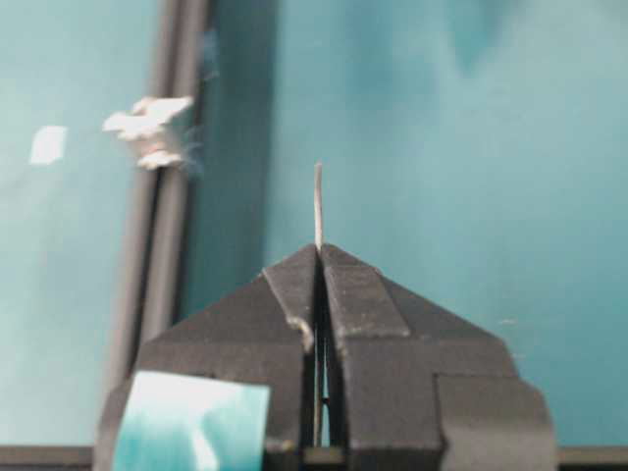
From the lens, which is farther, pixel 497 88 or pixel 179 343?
pixel 497 88

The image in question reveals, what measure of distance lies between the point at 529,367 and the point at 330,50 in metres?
0.169

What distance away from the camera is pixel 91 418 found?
0.245 metres

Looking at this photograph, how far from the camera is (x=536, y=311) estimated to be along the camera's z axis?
0.812ft

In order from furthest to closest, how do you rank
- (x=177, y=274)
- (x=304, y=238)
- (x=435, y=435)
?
1. (x=304, y=238)
2. (x=177, y=274)
3. (x=435, y=435)

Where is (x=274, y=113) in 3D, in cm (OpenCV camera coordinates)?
(-1.6, -6.0, 29.2)

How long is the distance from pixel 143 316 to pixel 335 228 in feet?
0.287

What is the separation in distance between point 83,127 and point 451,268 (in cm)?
17.9

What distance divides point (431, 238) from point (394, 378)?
185mm

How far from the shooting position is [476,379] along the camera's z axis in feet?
0.270

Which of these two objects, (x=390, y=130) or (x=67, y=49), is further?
(x=67, y=49)

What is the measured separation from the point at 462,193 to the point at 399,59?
0.075 meters

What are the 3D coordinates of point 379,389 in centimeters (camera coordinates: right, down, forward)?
(0.9, 1.9, 8.5)

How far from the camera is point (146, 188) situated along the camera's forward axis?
240 millimetres

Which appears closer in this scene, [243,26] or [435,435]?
[435,435]

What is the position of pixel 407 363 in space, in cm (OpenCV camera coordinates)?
(1.3, 1.6, 8.7)

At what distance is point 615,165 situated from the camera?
0.268 m

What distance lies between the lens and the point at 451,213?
0.873ft

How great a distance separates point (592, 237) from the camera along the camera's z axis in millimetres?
257

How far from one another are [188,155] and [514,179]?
0.445 ft

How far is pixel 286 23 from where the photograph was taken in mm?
311

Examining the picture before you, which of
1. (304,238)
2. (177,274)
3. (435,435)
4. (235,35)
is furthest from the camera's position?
(235,35)

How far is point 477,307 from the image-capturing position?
250 millimetres
